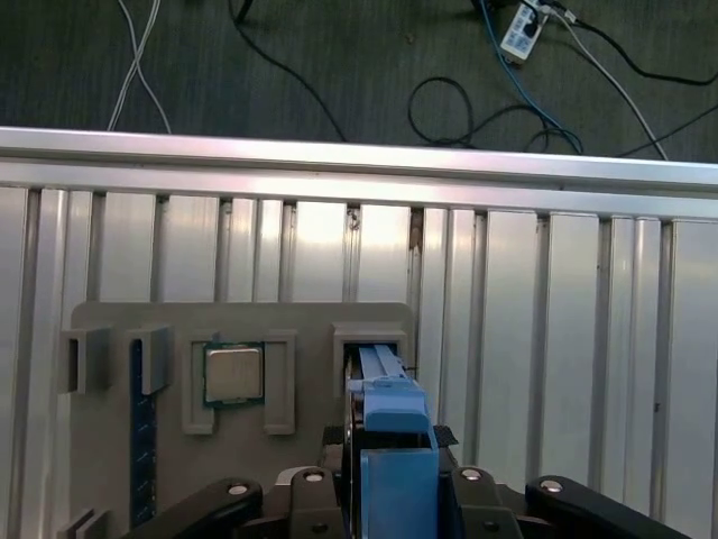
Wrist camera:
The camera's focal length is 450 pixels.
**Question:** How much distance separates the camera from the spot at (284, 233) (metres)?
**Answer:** about 0.281m

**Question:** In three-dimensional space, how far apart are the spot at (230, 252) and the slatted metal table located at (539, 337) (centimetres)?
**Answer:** about 20.2cm

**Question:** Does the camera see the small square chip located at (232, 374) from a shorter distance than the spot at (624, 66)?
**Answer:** yes

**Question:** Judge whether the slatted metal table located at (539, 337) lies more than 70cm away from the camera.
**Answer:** no

